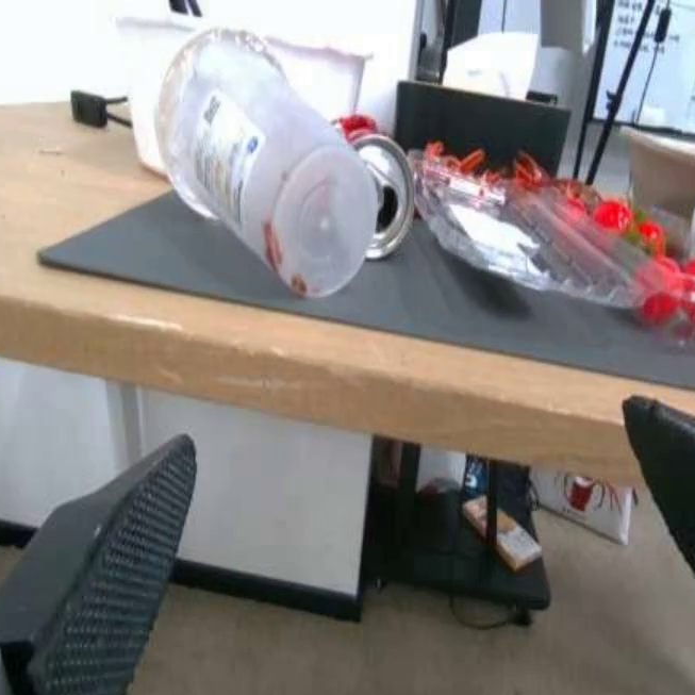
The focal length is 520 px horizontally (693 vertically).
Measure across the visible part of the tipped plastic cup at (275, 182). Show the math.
Physical span: about 13.9 cm
Edge pixels: (171, 65), (357, 273)
Span in the image = sqrt((357 - 171)^2 + (273 - 65)^2) = 279 px
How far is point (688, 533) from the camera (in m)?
0.096
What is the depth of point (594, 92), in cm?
226.2
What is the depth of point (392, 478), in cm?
130.1
